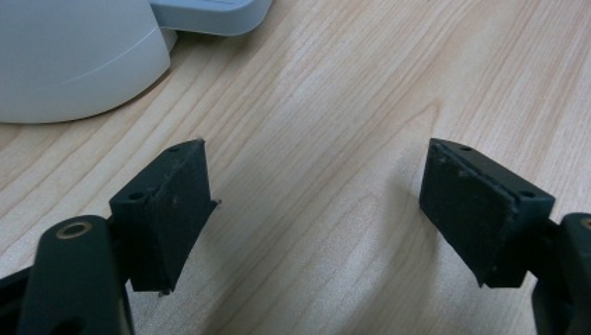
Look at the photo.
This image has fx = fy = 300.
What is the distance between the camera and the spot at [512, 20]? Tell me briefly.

Around 14.4 centimeters.

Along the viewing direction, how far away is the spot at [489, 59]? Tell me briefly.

13.3 centimeters, roughly.

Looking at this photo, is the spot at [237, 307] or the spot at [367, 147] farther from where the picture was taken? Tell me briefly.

The spot at [367, 147] is the more distant one.

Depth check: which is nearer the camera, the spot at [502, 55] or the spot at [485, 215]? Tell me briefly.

The spot at [485, 215] is nearer the lens.

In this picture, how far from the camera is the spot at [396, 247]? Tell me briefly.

Close to 9.8 centimeters.

